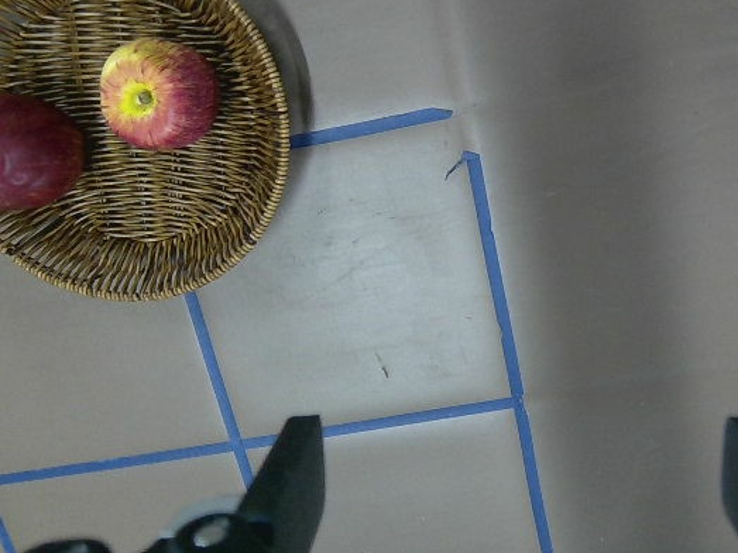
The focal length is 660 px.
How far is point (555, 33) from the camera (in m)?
0.454
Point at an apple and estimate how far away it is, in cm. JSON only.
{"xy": [158, 85], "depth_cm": 40.9}
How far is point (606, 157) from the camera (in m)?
0.477
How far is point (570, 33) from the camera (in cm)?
45.4
